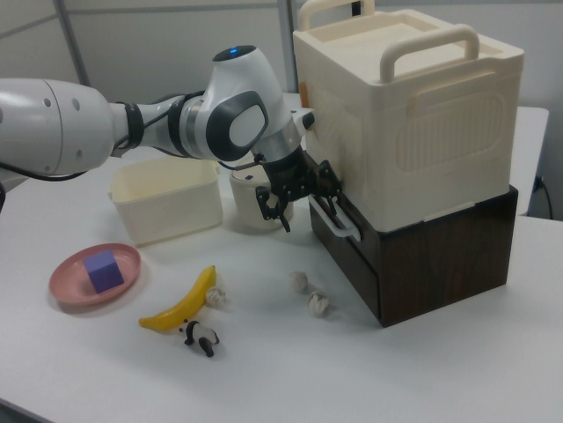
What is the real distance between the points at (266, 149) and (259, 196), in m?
0.11
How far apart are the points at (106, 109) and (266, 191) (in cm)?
37.5
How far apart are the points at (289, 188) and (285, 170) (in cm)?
5.9
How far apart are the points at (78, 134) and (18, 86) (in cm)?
7.5
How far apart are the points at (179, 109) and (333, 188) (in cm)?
30.7
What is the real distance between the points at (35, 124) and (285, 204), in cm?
47.7
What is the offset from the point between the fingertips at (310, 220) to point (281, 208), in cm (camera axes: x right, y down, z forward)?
-5.4, -2.3, -4.3
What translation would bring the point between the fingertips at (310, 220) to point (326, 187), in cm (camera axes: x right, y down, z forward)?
2.7, -6.1, -3.0
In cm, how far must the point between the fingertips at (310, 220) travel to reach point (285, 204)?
7.3
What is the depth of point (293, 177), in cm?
89.1
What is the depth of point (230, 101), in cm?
75.6
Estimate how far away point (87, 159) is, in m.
0.61
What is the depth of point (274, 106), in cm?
81.8
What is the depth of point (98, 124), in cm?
60.4
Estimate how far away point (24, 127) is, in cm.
54.8
